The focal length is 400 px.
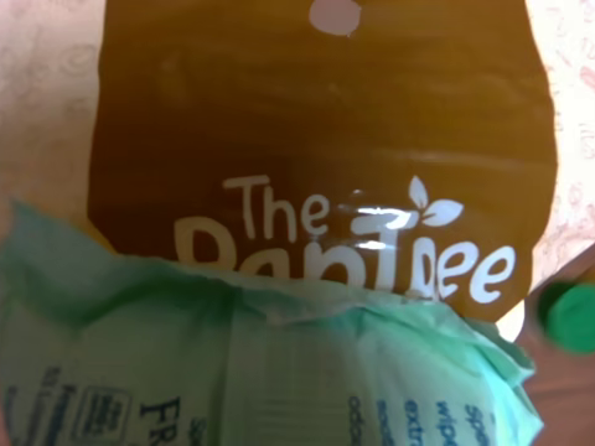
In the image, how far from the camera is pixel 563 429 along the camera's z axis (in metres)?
0.481

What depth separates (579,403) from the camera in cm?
48.3

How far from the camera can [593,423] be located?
0.486m

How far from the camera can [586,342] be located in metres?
0.388

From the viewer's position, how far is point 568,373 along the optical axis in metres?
0.478

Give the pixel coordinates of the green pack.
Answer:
(237, 359)

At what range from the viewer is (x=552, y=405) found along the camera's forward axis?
0.477 metres
